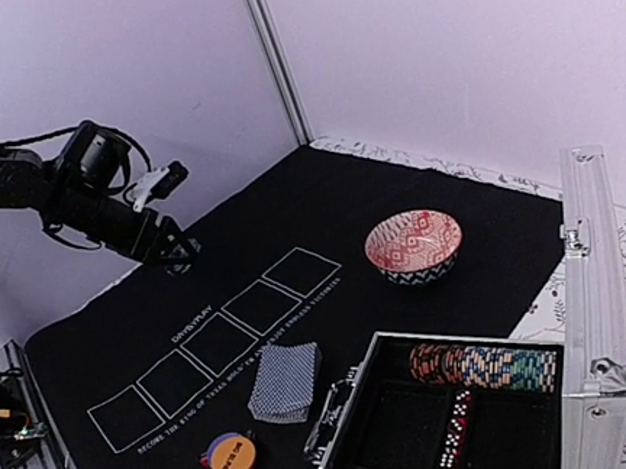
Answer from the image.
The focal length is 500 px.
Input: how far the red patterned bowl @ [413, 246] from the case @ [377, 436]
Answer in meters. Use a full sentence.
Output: The 3D distance between the red patterned bowl @ [413, 246] and the case @ [377, 436] comes to 0.269 m.
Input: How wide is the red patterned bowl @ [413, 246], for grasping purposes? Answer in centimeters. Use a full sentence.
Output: The width of the red patterned bowl @ [413, 246] is 11.4 cm.
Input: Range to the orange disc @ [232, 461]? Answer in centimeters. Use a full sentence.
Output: The estimated depth of the orange disc @ [232, 461] from the camera is 45.7 cm.
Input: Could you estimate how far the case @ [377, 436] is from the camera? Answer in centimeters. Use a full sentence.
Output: In this image, the depth of the case @ [377, 436] is roughly 44.4 cm.
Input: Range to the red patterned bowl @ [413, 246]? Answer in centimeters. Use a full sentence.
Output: In camera coordinates, the red patterned bowl @ [413, 246] has a depth of 62.7 cm.
